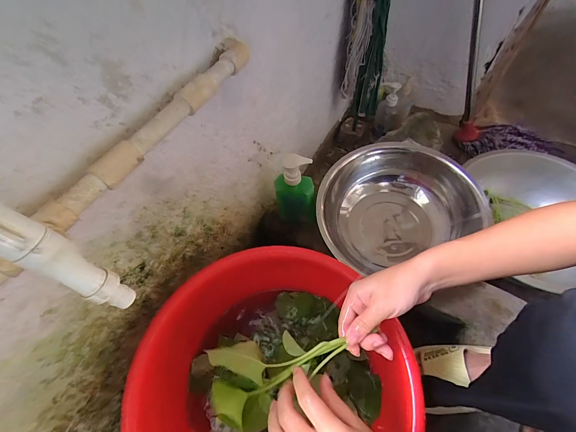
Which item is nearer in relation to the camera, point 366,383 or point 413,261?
point 413,261

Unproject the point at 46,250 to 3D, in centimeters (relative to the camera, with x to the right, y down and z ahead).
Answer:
(-15.2, 2.2, 17.6)

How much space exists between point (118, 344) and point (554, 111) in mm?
1520

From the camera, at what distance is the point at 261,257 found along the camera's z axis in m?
0.431

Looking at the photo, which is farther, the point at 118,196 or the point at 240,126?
the point at 240,126

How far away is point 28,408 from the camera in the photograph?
0.324 metres

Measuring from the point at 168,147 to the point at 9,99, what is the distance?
15.8cm

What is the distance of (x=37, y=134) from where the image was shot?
0.229m

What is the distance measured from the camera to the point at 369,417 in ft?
1.352

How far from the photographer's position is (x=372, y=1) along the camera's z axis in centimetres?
61.6

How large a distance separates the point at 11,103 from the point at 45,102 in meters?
0.021

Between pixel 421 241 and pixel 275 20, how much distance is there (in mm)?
605

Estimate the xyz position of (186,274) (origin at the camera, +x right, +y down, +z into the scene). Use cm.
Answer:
(-18.4, 10.6, 50.5)

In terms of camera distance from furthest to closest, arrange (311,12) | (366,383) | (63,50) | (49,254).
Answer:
1. (311,12)
2. (366,383)
3. (63,50)
4. (49,254)

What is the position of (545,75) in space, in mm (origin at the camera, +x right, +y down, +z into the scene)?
(1144, -626, 1227)

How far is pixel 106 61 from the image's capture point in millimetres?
253

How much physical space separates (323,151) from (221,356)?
2.594 ft

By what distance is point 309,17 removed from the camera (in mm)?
569

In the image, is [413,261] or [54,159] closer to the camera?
[54,159]

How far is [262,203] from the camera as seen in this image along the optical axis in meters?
0.682

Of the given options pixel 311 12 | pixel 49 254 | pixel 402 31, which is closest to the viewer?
pixel 49 254

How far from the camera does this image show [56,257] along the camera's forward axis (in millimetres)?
178

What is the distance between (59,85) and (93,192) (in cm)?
8.9
